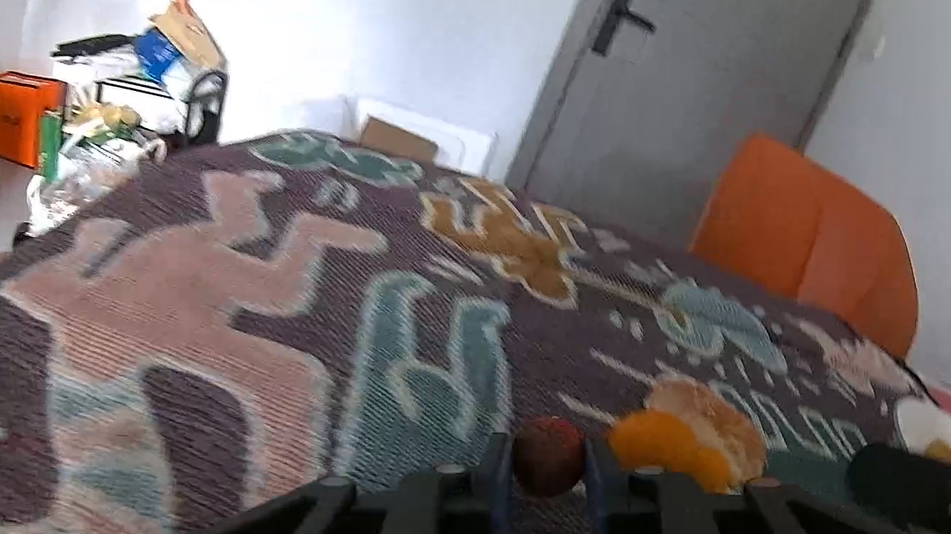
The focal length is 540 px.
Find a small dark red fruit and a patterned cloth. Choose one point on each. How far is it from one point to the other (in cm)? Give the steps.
Small dark red fruit: pixel (549, 456), depth ≈ 13.6 cm
Patterned cloth: pixel (200, 308), depth ≈ 18.3 cm
Difference across the image ≈ 14.8 cm
Depth difference = 18.3 - 13.6 = 4.7 cm
Total distance = √(difference across the image² + depth difference²) = √(14.8² + 4.7²) = 15.5 cm
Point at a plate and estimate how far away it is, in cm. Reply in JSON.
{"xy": [924, 422], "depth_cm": 31.9}
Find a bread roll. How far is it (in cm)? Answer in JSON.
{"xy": [716, 415], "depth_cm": 24.7}
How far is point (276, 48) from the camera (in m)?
1.361
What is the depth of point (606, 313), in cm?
32.4
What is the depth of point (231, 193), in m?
0.273
